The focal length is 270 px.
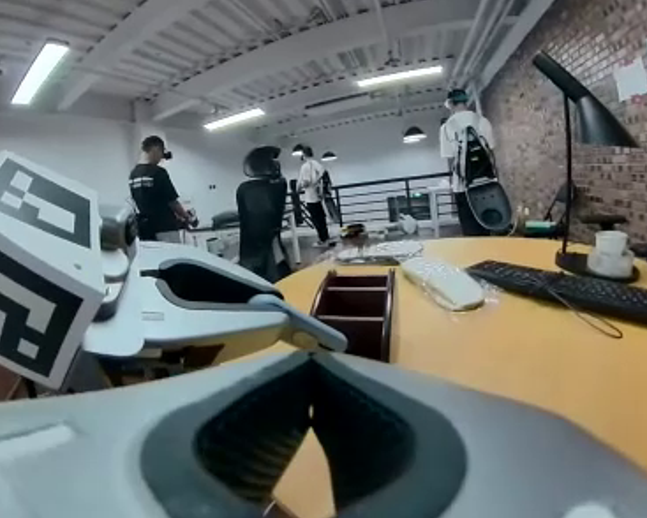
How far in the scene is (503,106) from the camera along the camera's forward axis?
10.314 ft

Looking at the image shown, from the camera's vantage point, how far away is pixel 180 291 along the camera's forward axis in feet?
0.59

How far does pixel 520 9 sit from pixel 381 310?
3.75m

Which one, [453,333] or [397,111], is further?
[397,111]

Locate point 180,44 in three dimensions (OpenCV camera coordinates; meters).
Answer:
(-1.749, -2.559, 2.353)

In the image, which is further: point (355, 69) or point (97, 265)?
point (355, 69)

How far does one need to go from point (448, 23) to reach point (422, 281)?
3362 millimetres

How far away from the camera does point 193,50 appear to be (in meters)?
2.54

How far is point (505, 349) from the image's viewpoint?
1.145 ft

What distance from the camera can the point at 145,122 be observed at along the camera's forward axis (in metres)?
3.56

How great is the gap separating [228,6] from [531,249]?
3.26 m

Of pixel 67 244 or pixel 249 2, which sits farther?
pixel 249 2

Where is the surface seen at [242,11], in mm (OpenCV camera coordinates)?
(-862, -2616, 2039)

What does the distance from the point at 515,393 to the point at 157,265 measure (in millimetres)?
390

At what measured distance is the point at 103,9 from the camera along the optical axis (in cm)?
137.2

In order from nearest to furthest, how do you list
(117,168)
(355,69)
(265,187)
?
(265,187) → (117,168) → (355,69)

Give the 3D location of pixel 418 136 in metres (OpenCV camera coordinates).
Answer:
(1.816, -2.257, 4.515)

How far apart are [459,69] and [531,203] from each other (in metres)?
2.45

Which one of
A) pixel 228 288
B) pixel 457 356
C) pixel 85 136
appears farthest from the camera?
pixel 85 136

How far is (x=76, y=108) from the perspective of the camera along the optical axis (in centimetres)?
258.1

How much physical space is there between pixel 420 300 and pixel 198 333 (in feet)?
1.63

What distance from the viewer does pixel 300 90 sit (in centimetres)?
445.5

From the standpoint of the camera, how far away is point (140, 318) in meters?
0.12
